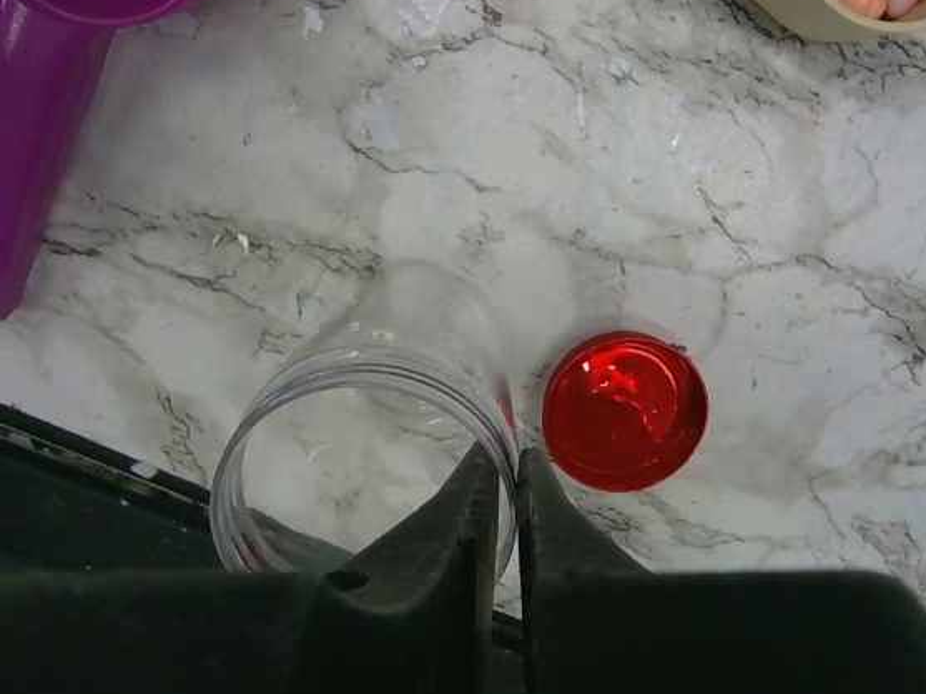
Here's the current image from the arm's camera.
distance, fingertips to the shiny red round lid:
118 millimetres
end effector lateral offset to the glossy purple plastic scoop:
116 millimetres to the left
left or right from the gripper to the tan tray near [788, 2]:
right
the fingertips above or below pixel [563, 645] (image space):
above
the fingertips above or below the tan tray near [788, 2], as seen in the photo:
below
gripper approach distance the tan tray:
127 millimetres
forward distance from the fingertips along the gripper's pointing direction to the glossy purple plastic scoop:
96 millimetres
